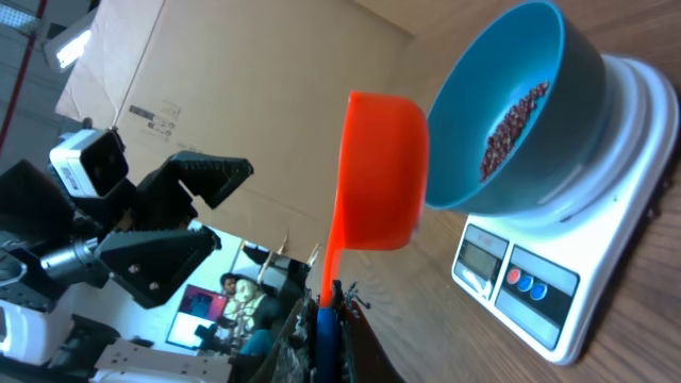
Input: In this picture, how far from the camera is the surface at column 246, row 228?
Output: 111.8 cm
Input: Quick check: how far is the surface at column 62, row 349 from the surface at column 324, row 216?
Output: 73.7 cm
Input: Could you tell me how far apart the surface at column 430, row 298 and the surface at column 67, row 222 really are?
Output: 37.8 cm
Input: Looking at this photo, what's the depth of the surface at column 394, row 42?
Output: 99.4 cm
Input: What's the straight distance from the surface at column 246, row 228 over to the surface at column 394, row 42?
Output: 72.7 cm
